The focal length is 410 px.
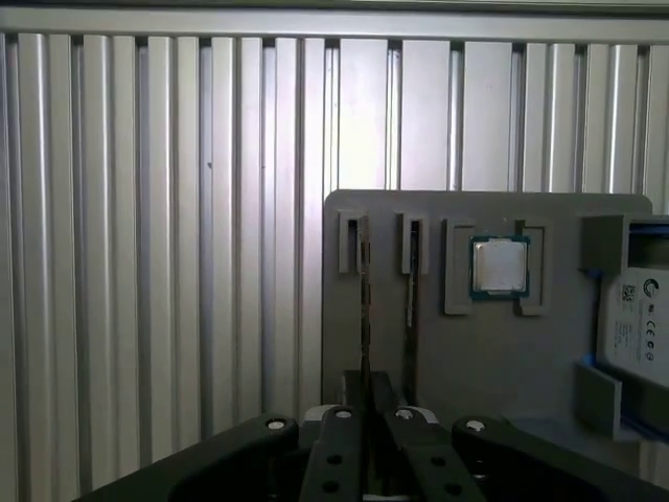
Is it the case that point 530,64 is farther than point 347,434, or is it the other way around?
point 530,64

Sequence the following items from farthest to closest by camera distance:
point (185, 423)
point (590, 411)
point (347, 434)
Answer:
point (185, 423) > point (590, 411) > point (347, 434)

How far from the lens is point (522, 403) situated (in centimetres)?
26.0

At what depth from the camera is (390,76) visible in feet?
0.84

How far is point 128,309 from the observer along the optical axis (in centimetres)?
26.1

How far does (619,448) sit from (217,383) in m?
0.26

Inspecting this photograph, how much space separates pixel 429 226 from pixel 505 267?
5.1cm

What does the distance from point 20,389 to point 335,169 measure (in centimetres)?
24.7

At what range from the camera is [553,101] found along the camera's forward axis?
258 mm

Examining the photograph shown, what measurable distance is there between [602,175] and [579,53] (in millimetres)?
78

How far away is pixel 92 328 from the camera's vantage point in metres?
0.26

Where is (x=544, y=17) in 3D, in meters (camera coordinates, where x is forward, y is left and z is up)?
(0.256, -0.131, 0.149)

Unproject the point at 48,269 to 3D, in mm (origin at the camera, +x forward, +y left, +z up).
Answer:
(259, 182, -8)

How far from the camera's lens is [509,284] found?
244 mm

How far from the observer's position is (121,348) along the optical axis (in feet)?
0.86

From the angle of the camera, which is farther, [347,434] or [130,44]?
[130,44]

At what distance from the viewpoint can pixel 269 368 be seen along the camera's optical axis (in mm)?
265

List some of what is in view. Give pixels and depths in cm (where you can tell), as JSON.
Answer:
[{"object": "hard drive", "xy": [636, 313], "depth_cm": 22.2}, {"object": "ram", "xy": [364, 293]}]
